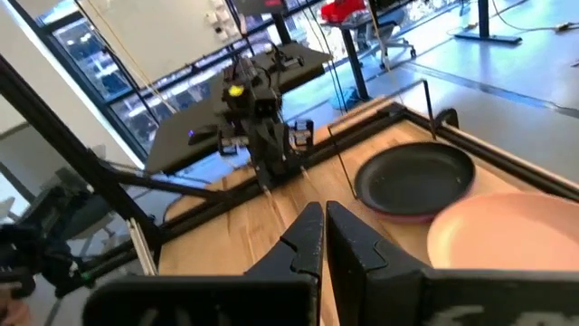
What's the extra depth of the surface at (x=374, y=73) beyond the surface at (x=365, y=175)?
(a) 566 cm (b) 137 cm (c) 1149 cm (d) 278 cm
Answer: d
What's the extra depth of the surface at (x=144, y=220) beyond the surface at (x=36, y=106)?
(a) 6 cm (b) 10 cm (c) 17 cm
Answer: c
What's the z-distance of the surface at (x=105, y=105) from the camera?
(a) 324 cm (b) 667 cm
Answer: a
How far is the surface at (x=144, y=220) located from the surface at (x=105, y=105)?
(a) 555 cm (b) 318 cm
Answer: b
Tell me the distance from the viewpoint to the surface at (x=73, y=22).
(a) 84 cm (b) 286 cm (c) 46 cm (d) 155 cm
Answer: b
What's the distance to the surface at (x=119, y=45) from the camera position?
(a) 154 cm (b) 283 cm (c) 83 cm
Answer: b
